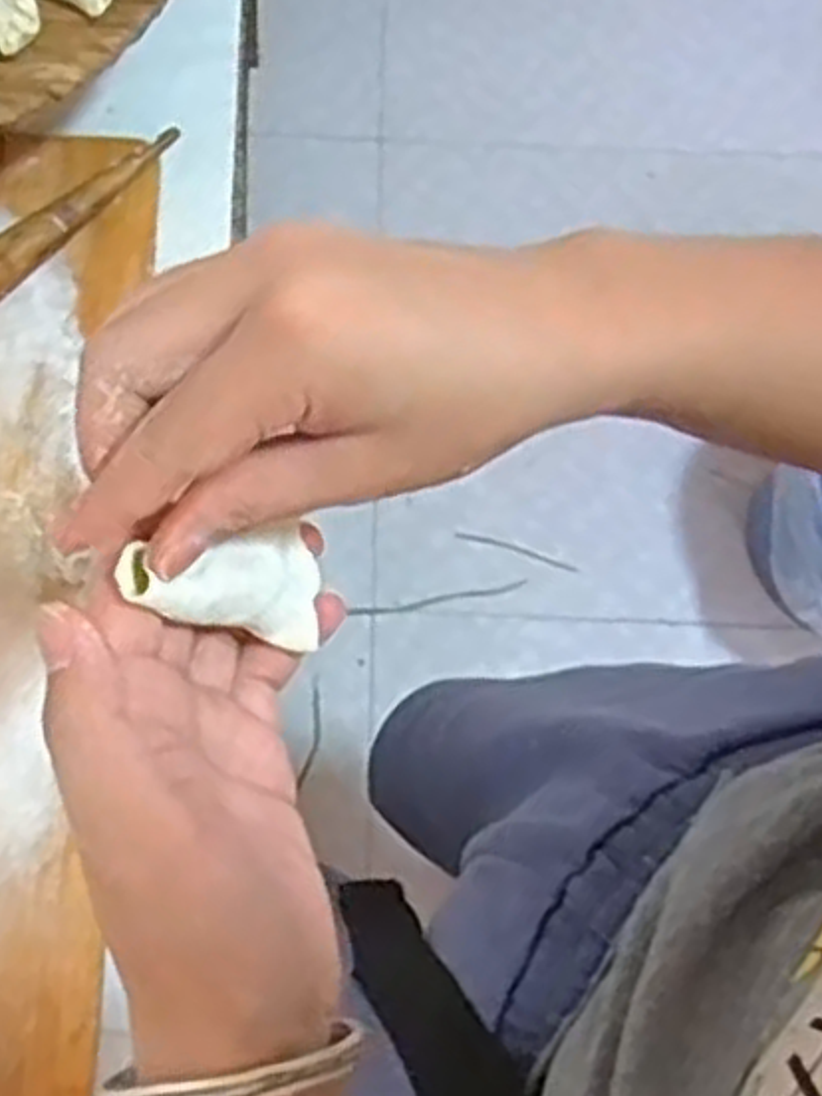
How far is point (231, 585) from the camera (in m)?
0.312
